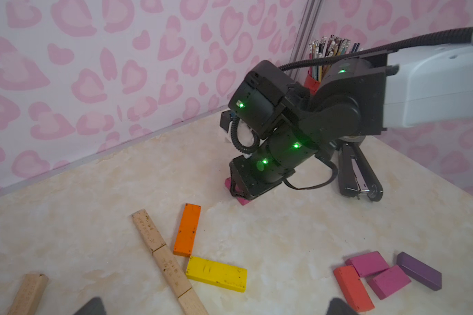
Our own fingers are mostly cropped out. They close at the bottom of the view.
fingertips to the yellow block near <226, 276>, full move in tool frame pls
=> 16 millimetres to the right, 187 millimetres down, 181 millimetres forward
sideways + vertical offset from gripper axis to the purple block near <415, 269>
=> 329 millimetres to the right, 207 millimetres down
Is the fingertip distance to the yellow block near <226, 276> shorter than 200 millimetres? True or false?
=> false
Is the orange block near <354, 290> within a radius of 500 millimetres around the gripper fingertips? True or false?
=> true
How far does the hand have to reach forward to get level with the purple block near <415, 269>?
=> about 211 millimetres
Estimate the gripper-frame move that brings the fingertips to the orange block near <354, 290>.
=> 209 millimetres to the right, 209 millimetres down, 175 millimetres forward
